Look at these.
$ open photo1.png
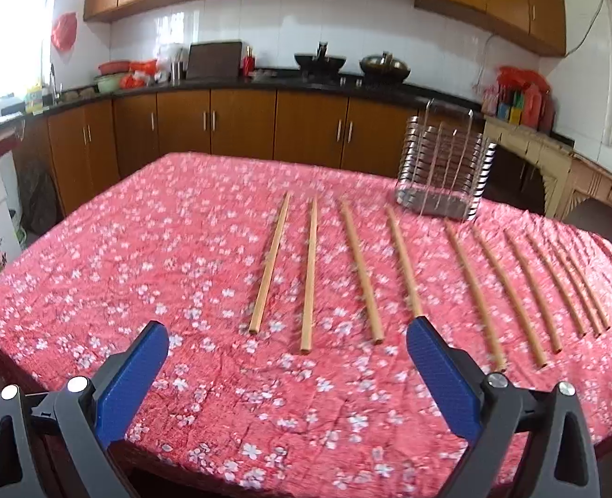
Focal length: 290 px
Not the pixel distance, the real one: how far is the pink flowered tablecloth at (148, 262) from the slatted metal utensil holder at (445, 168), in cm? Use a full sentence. The straight-line distance between the pink flowered tablecloth at (148, 262) and the slatted metal utensil holder at (445, 168) is 40.6 centimeters.
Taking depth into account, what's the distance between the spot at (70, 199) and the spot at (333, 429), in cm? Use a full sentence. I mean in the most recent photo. The Euclidean distance from the spot at (70, 199) to the spot at (333, 429) measures 182.0 centimeters.
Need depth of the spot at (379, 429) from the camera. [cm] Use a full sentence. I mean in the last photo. The spot at (379, 429) appears at a camera distance of 14.7 centimeters.
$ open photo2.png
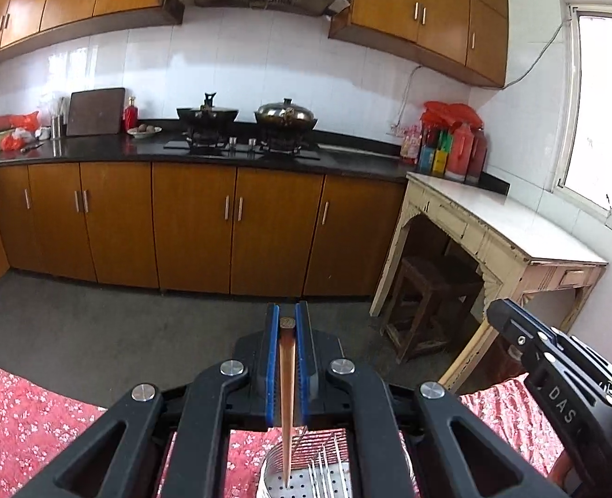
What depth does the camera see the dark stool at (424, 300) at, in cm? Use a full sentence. In this image, the depth of the dark stool at (424, 300) is roughly 109.2 centimeters.
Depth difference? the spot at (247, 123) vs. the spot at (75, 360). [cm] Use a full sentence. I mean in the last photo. Along the optical axis, the spot at (247, 123) is offset behind the spot at (75, 360) by 66.5 centimeters.
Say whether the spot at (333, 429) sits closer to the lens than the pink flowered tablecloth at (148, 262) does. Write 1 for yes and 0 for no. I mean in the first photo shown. 1
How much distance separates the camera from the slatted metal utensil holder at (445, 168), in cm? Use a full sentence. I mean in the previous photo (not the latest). In camera coordinates, the slatted metal utensil holder at (445, 168) has a depth of 38.1 centimeters.
